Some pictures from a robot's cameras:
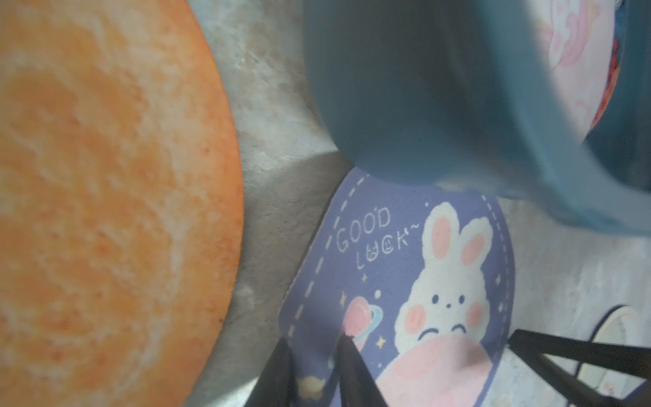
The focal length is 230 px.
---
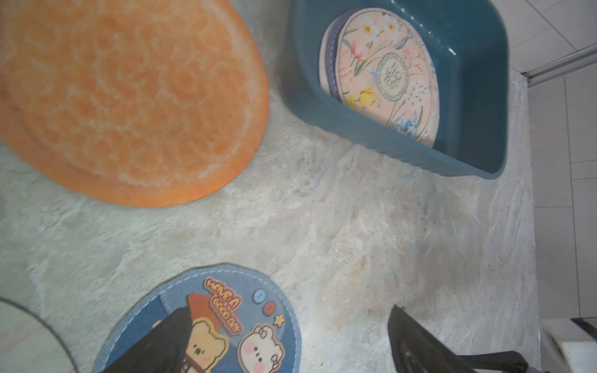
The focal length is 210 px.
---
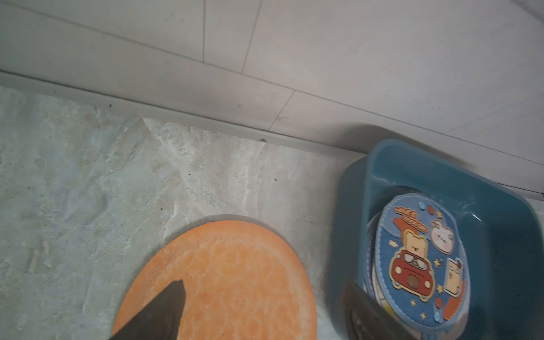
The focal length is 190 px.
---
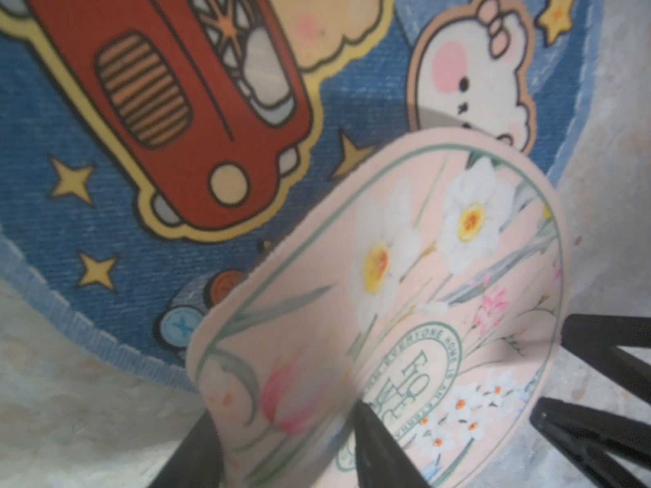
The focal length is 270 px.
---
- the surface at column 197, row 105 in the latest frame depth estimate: 61 mm
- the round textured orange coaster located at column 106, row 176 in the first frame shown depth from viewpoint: 61 mm
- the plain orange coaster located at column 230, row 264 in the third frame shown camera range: 211 mm
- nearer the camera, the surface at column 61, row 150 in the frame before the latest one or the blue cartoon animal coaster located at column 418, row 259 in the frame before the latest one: the surface at column 61, row 150 in the frame before the latest one
